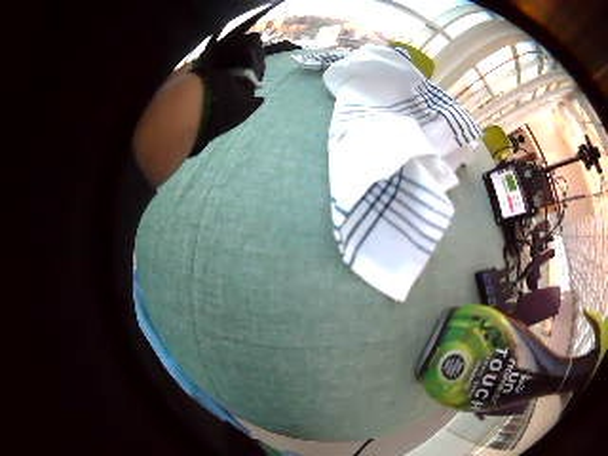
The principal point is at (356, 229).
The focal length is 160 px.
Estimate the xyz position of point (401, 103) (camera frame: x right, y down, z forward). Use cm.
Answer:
(6.6, -18.5, 17.1)

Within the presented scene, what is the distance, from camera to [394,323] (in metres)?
0.127

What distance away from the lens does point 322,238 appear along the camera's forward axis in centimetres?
12.0

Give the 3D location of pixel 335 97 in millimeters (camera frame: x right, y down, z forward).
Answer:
(-30, -186, 165)

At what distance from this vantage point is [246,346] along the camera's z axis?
0.247ft

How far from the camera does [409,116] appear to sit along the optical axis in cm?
17.6

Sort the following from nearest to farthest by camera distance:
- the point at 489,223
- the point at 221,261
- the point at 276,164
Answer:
the point at 221,261 < the point at 276,164 < the point at 489,223

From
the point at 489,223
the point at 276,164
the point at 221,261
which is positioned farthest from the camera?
the point at 489,223

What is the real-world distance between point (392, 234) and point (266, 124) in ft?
0.576

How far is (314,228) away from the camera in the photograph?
120 millimetres

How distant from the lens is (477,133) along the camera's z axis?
143 mm

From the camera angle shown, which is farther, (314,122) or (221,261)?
(314,122)

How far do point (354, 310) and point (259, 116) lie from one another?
8.86 inches

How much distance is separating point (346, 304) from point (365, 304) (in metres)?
0.017

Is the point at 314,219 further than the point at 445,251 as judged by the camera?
No

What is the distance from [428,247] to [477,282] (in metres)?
0.150

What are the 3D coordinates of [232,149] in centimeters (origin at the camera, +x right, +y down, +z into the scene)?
(-12.2, -8.0, 10.6)

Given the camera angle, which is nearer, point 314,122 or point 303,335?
point 303,335

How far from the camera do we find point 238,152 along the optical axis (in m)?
0.108

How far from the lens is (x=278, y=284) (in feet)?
0.329

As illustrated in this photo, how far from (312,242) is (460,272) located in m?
0.189

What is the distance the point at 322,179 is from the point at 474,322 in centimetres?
21.0

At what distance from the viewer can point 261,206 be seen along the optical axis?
108 mm
